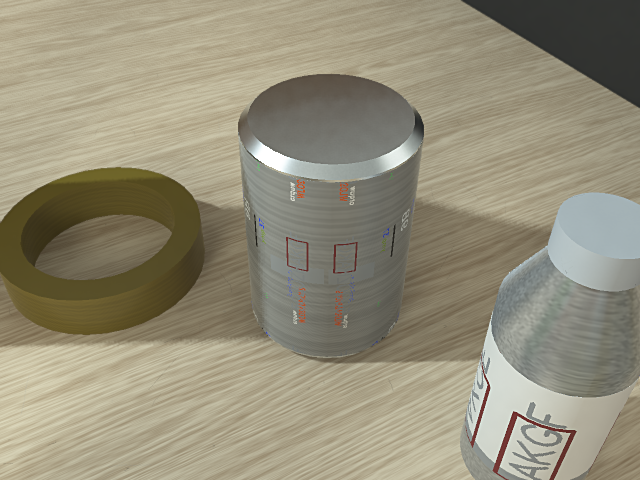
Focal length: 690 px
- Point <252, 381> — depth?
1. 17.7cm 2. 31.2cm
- 2.
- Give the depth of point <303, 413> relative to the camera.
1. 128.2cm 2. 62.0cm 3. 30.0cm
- 3.
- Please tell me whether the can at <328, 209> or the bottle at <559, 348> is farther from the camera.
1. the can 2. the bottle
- 1.
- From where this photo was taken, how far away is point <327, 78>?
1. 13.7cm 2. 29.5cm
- 2.
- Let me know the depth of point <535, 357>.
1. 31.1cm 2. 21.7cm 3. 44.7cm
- 2.
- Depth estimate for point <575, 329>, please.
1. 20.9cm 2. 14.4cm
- 1.
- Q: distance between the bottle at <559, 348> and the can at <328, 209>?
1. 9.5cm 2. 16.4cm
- 1.
